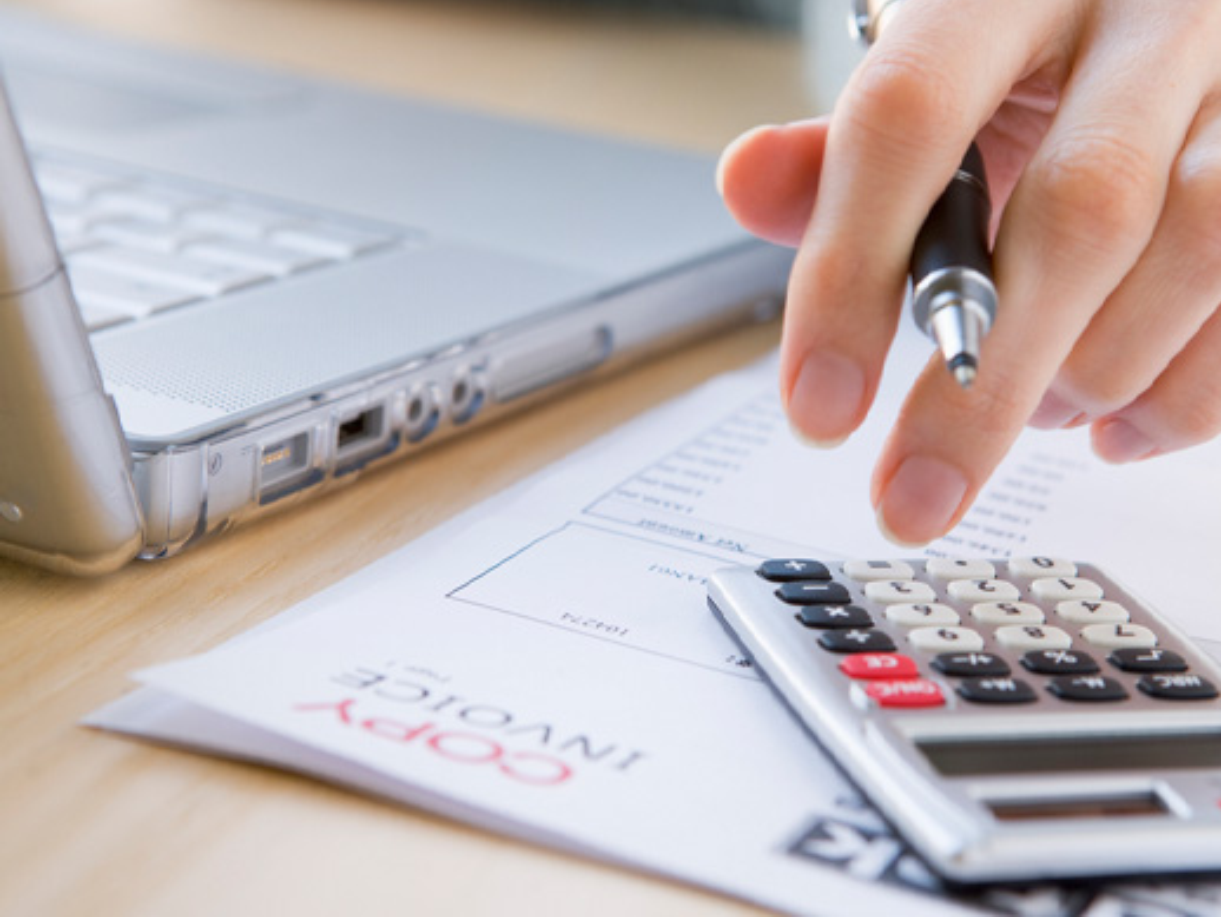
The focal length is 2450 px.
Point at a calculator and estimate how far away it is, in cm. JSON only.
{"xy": [1043, 722], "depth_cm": 42.8}
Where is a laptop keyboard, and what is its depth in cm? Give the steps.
Location: (180, 239)
Opposite edges: (57, 234), (401, 239)
Apparent span = sqrt((401 - 57)^2 + (239 - 234)^2) = 344 px
Actual span ≈ 8.5 cm
Depth = focal length * actual span / apparent span = 2450 * 8.5 / 344 = 60.5 cm
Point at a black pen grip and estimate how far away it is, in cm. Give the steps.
Location: (958, 225)
Opposite edges: (920, 284), (981, 154)
Apparent span = sqrt((981 - 920)^2 + (284 - 154)^2) = 144 px
Actual span ≈ 2.7 cm
Depth = focal length * actual span / apparent span = 2450 * 2.7 / 144 = 45.9 cm
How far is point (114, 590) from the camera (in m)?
0.484
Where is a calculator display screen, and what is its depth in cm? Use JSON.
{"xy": [1097, 753], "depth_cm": 42.4}
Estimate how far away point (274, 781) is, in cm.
42.2
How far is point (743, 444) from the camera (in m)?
0.584
